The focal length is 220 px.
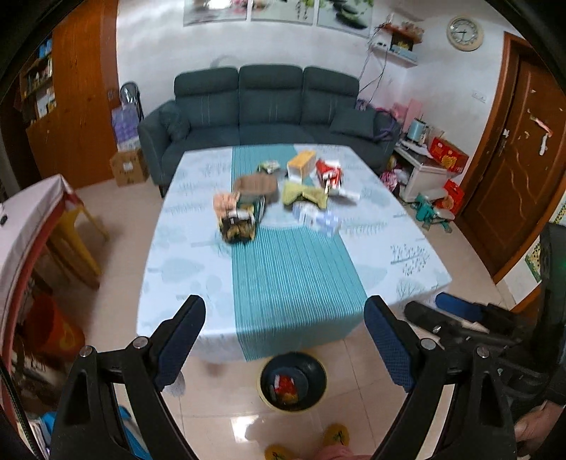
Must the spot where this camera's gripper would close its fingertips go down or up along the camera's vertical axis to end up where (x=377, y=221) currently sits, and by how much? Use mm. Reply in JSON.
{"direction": "up", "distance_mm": 81}

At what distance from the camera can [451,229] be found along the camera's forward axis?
5.132 ft

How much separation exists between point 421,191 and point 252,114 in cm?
167.3

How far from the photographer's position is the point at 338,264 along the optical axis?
0.409 metres

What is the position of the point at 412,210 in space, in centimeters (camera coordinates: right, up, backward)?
(116.9, 26.1, -169.8)

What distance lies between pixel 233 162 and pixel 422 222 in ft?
5.467

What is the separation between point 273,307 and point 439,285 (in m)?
0.364

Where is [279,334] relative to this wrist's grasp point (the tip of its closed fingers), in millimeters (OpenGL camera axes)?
(-4, -121, -205)

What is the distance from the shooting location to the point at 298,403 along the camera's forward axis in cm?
69.4

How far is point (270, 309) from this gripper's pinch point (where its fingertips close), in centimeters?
22.1

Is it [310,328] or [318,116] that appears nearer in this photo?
[310,328]

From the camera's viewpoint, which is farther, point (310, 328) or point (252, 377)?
point (252, 377)

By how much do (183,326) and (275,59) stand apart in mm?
2324

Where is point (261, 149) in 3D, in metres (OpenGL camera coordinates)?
(-0.076, 0.325, -0.740)

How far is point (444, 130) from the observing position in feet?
5.124

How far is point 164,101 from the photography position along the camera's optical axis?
163.4cm

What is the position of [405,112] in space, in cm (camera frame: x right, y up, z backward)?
(143.6, 148.5, -192.2)

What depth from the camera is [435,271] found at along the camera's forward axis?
406 mm

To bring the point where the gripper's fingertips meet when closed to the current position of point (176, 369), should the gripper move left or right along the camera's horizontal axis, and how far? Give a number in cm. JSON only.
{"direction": "left", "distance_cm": 4.6}

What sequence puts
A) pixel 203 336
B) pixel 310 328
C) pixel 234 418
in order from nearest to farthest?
pixel 203 336 → pixel 310 328 → pixel 234 418

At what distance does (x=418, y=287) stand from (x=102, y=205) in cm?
227.5

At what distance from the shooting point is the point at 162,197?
1574 millimetres

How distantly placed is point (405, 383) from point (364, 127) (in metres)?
1.929

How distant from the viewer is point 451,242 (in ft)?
4.840

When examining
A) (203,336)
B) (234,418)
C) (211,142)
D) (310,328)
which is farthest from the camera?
(211,142)

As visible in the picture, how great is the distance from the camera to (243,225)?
15.83 inches
